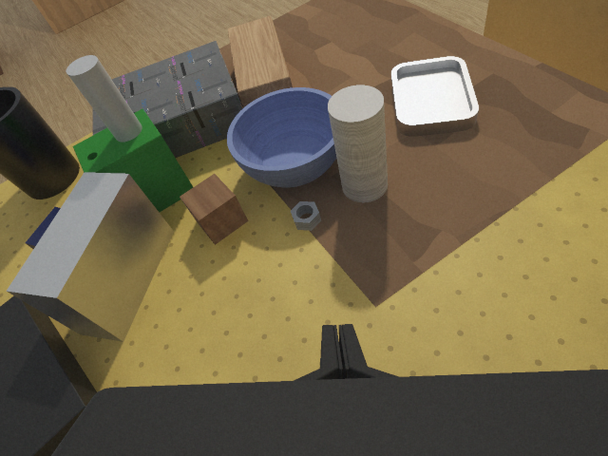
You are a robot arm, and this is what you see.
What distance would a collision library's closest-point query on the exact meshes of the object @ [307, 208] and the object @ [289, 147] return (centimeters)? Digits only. 1.3
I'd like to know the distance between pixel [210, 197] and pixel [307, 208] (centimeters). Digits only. 7.2
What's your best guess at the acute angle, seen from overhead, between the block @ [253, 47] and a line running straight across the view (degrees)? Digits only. 79
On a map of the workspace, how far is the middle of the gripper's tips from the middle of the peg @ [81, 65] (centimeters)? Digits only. 23.7
